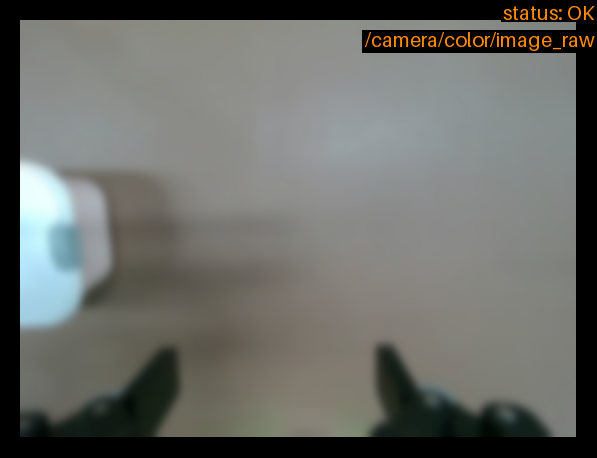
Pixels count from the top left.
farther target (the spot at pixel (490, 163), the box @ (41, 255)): spot at pixel (490, 163)
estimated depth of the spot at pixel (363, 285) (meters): 0.627
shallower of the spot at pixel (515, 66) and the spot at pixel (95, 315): spot at pixel (515, 66)
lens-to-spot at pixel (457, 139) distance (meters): 0.579
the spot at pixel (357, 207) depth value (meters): 0.603
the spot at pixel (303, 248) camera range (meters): 0.619
